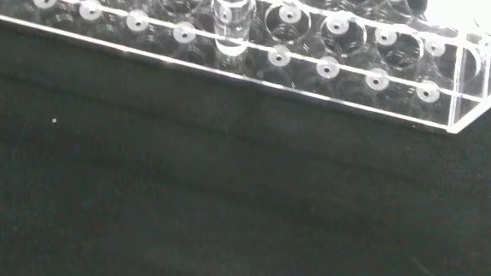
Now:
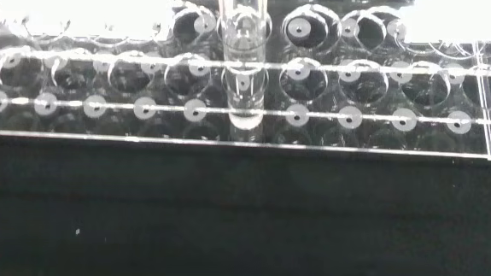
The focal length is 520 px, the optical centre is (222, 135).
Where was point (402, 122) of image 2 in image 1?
[376, 81]
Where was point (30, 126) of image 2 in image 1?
[29, 17]
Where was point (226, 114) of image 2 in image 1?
[212, 40]
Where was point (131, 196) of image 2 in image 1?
[110, 100]
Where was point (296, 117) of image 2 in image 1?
[278, 58]
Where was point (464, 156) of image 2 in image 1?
[426, 124]
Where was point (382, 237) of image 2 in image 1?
[332, 181]
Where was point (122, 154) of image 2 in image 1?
[109, 60]
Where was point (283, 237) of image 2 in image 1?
[241, 164]
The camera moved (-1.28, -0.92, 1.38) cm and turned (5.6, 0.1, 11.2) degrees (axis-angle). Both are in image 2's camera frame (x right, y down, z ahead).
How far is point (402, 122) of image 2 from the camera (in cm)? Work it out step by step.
Match in image 1: (376, 81)
Lens distortion: small
With the camera's turn undone = (376, 81) rotated by (-5.6, -0.1, -11.2) degrees = (365, 103)
Disparity in x = 365 − 402 = -37 px
Pixels from centre = 365 − 222 = 143 px
Depth = (focal length × move right − pixels from centre × move ahead) ÷ disparity = (520 × (-1.28) − 143 × 1.38) ÷ (-37) = (-665.6 − 197.34) ÷ (-37) = -862.94 ÷ (-37) = 23.3 cm
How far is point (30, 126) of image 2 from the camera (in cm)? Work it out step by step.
Match in image 1: (29, 17)
Lens distortion: small
With the camera's turn undone = (29, 17) rotated by (-5.6, -0.1, -11.2) degrees = (17, 108)
Disparity in y = 108 − 126 = -18 px
Pixels from centre = 108 − 135 = -27 px
Depth = (focal length × move down − pixels from centre × move ahead) ÷ disparity = (520 × (-0.92) − (-27) × 1.38) ÷ (-18) = (-478.4 − (-37.26)) ÷ (-18) = -441.14 ÷ (-18) = 24.5 cm
